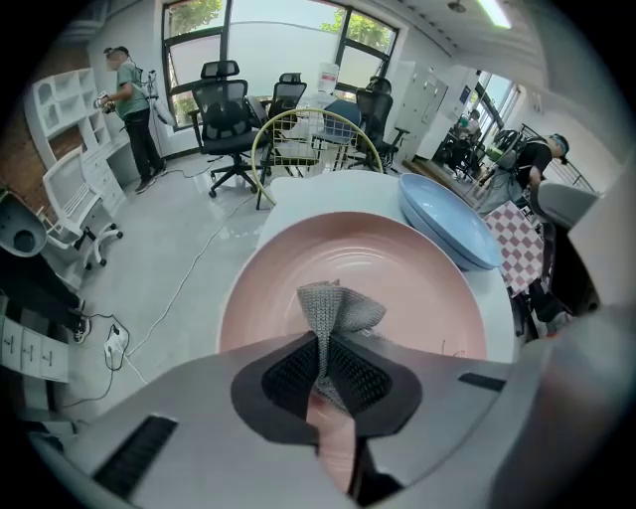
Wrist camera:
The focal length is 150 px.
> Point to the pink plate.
(397, 289)
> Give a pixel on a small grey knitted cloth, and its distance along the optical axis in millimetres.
(333, 308), 80 mm
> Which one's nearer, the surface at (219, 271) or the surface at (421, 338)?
the surface at (421, 338)
